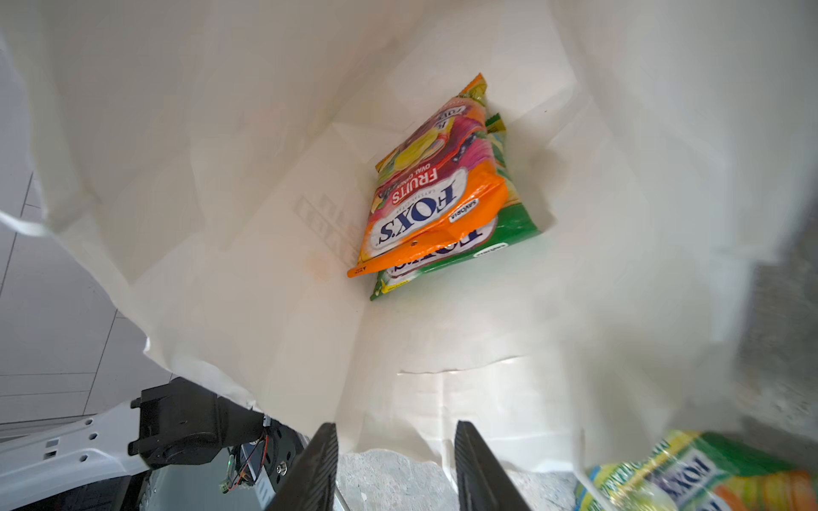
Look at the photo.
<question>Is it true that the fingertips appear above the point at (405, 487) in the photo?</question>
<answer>yes</answer>
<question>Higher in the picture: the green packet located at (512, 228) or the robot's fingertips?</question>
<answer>the green packet located at (512, 228)</answer>
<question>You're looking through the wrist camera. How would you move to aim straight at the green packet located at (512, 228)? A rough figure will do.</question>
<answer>right by 3 inches, then up by 1 inch</answer>
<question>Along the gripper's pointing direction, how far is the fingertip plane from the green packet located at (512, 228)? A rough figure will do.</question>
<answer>about 5 inches</answer>
